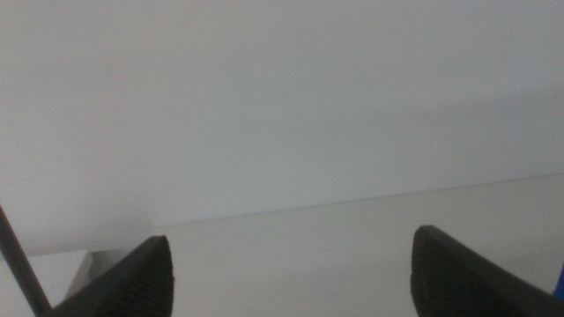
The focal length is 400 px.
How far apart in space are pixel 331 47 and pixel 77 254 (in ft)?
1.741

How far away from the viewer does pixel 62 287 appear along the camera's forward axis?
1.963 ft

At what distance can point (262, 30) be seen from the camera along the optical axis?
0.559 metres

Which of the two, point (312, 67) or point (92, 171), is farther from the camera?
point (92, 171)

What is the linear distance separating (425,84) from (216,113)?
0.324m

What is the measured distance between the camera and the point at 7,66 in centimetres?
55.6

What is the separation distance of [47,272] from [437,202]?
64.6 centimetres

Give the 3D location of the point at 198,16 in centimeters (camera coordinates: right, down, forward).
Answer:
(-11.9, -19.6, 54.3)

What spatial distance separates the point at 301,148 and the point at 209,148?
0.150 meters

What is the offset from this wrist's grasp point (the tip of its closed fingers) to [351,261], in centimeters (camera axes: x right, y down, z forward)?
(9.1, 11.8, 46.3)

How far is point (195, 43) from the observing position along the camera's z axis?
561 millimetres

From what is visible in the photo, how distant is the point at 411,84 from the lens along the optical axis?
0.614 meters

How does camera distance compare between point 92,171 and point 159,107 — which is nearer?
point 159,107

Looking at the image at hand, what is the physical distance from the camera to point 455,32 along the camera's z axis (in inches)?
22.87

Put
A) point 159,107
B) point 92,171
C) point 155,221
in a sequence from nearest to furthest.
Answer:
point 159,107 < point 92,171 < point 155,221

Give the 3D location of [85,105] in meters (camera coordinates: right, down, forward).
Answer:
(-0.296, -0.082, 0.591)

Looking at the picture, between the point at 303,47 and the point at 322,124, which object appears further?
the point at 322,124

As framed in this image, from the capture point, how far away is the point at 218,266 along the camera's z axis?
1.991 ft

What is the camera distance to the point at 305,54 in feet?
1.900

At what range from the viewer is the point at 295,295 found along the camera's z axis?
1.763 ft

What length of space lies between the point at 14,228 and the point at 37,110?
23.6 centimetres

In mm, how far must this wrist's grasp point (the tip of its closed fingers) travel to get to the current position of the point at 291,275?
473

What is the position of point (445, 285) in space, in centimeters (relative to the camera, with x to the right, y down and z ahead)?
(3.8, 3.0, 9.7)

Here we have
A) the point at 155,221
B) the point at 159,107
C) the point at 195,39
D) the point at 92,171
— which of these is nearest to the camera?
the point at 195,39

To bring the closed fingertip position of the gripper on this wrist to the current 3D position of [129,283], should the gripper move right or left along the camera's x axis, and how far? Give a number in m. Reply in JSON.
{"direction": "left", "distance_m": 0.039}

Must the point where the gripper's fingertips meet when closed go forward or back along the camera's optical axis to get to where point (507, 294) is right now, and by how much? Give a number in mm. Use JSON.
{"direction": "back", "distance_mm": 41}

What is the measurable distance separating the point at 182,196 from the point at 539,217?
568 millimetres
